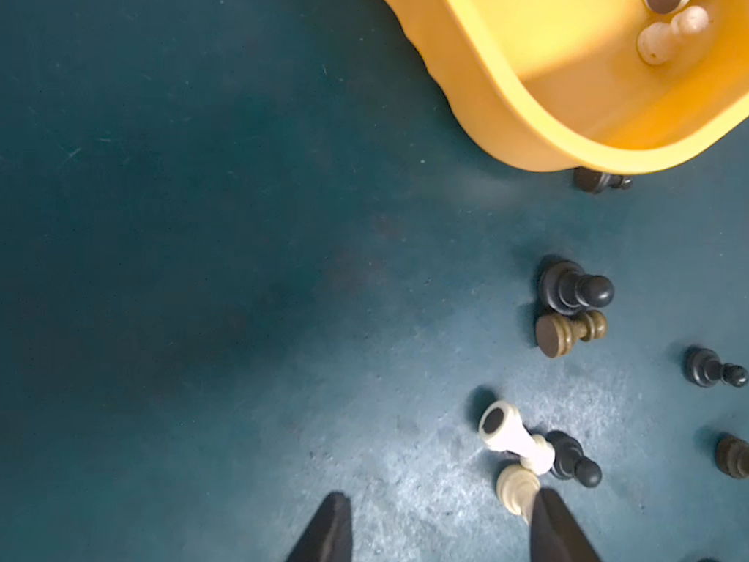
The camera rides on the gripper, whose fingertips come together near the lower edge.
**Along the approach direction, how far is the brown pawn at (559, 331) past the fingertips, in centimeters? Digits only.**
8.9

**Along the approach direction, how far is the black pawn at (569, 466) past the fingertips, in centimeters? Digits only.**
7.0

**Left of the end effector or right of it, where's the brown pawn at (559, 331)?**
right

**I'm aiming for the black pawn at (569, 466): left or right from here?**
right

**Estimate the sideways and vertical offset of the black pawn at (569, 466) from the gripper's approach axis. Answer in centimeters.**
5.0 to the right, 6.5 down

